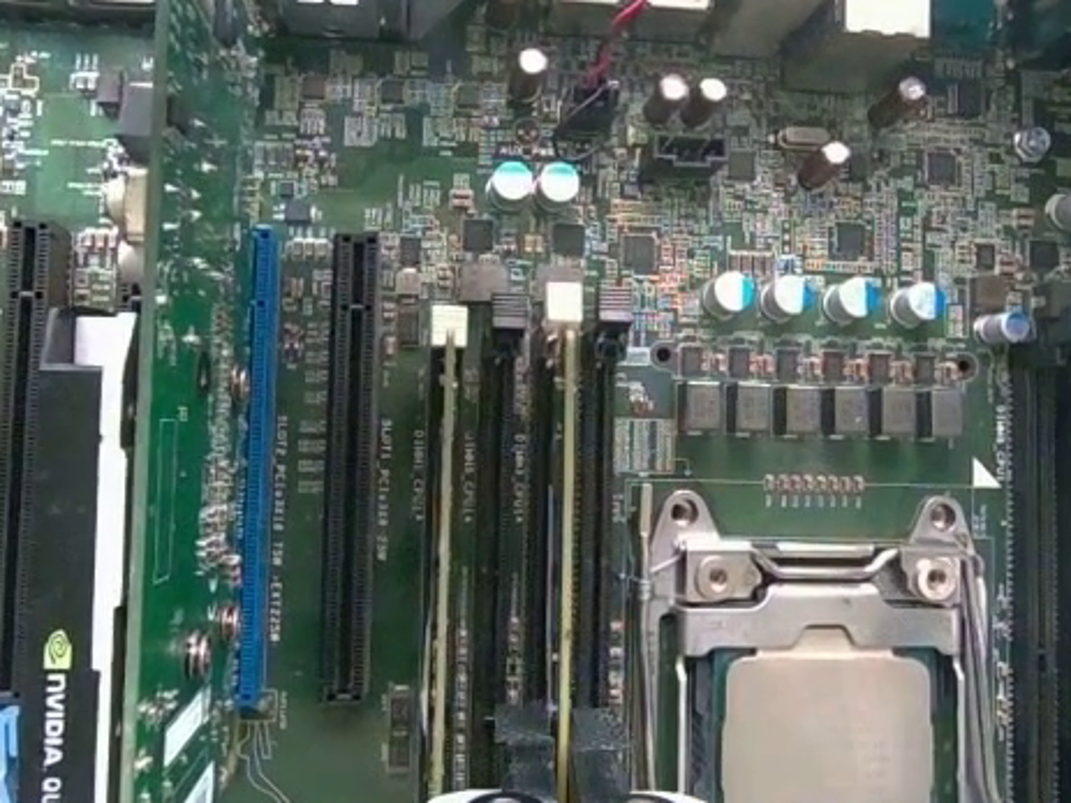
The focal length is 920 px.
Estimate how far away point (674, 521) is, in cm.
18.7
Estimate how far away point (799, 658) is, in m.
0.182
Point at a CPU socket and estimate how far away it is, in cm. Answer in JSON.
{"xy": [826, 700], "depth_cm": 18.2}
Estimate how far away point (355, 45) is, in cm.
18.8
